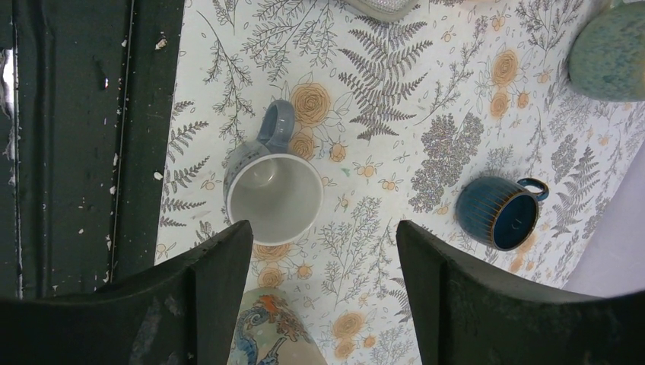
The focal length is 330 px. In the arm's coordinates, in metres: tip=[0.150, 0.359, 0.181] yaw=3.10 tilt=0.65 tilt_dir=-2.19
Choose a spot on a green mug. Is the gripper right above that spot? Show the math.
Green mug: pixel (608, 51)
Where the gripper would land: (252, 148)
Offset right in the image: about 0.379 m
Offset up in the image: about 0.086 m
Image right, in the arm's axes = (cos(yaw), sin(yaw)) = (cos(3.10), sin(3.10)) = (-0.999, 0.042)
Image up, in the arm's axes = (-sin(yaw), cos(yaw)) = (-0.042, -0.999)
Move = offset right * image right + offset up * image up = 0.379 * (-0.999, 0.042) + 0.086 * (-0.042, -0.999) = (-0.382, -0.070) m
Target = tip + move = (0.150, 0.359) + (-0.382, -0.070) = (-0.232, 0.289) m
Length of the move = sqrt((-0.382)^2 + (-0.070)^2) = 0.388 m
Lined up (within 0.02 m)? 0.388 >= 0.02, so no
